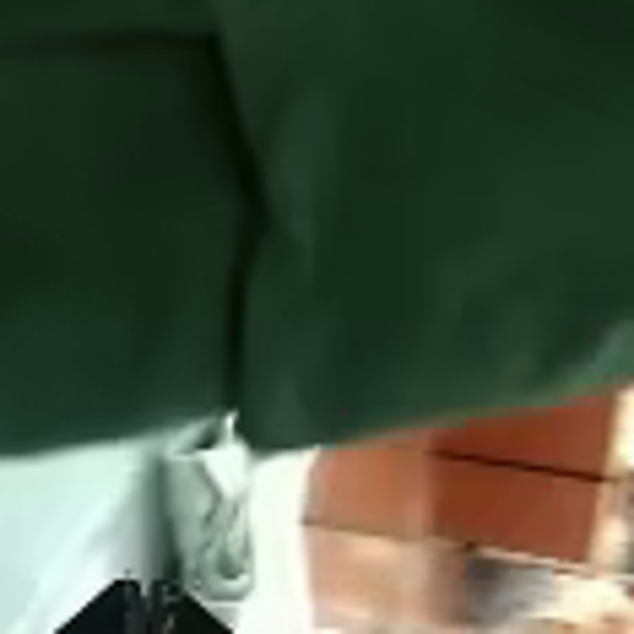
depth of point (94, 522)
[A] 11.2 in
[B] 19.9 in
B
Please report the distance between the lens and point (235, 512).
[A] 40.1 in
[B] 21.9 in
B
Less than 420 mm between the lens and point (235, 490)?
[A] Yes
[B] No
B
